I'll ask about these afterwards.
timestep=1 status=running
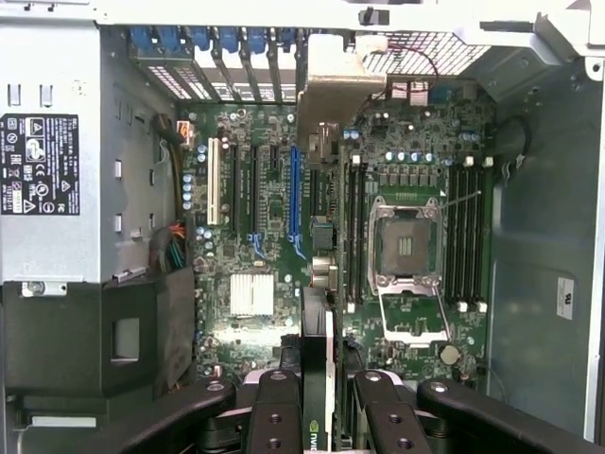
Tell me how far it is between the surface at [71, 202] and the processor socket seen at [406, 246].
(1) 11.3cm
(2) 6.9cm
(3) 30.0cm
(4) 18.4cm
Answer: (3)
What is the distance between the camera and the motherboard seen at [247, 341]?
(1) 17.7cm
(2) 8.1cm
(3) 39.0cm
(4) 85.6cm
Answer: (3)
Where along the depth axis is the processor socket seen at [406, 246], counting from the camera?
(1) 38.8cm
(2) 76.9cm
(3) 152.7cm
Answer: (1)
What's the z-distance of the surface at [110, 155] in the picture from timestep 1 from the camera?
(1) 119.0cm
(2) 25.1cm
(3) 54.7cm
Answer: (2)
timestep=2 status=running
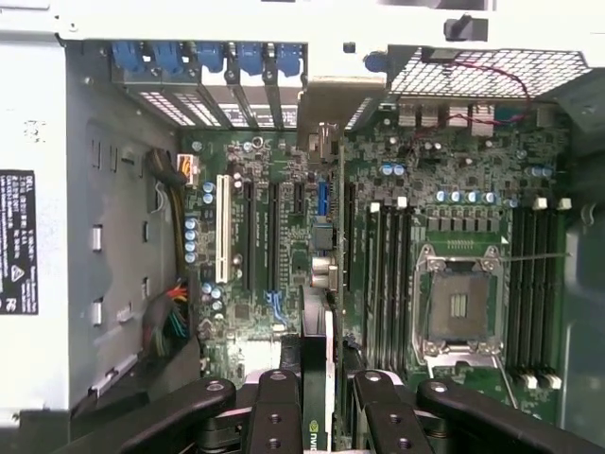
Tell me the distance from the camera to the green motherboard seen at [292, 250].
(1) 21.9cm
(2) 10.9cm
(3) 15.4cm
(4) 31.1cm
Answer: (4)
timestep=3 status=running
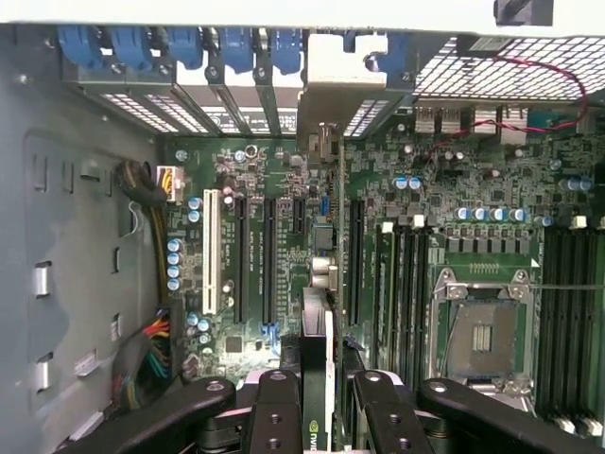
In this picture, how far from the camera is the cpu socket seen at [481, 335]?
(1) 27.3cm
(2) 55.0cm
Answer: (1)
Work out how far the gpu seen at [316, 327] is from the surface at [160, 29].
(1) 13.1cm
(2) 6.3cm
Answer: (1)
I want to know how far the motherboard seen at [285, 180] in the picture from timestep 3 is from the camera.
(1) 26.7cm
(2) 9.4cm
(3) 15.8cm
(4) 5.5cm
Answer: (1)
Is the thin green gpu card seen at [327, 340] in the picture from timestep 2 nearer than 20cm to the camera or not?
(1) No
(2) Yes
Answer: (2)
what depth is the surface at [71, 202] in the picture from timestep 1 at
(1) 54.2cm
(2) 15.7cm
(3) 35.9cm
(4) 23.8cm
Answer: (4)
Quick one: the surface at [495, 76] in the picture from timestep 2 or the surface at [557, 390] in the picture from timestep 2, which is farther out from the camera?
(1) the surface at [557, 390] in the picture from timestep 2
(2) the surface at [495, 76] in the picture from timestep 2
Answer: (1)
